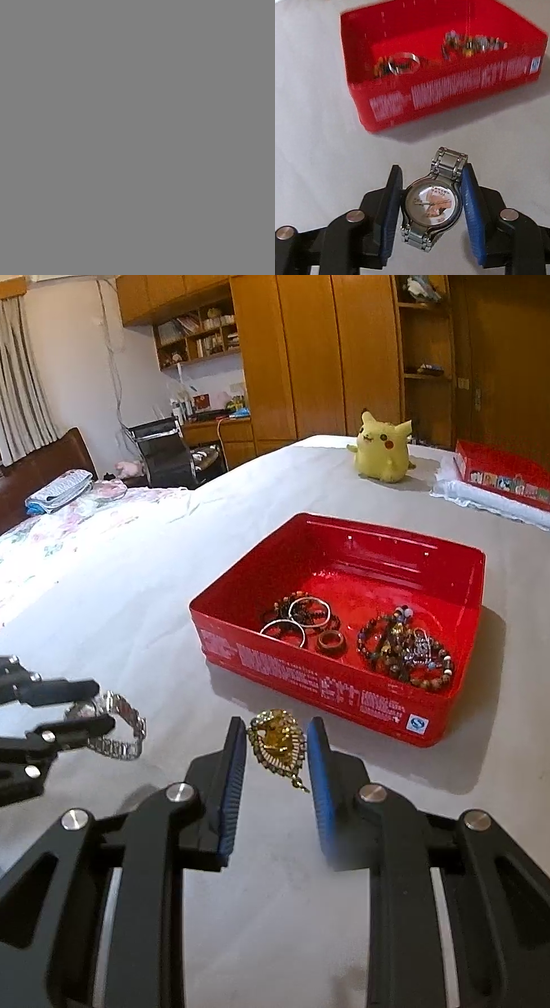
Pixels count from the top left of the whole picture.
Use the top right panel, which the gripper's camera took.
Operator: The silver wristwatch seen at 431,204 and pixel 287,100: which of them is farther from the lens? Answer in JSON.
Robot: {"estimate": "pixel 287,100"}
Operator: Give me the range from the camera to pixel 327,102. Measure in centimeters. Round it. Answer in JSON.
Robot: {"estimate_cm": 31}
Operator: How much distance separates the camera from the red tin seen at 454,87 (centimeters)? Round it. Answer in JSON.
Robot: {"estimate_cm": 25}
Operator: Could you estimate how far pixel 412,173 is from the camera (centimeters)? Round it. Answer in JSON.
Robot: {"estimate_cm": 23}
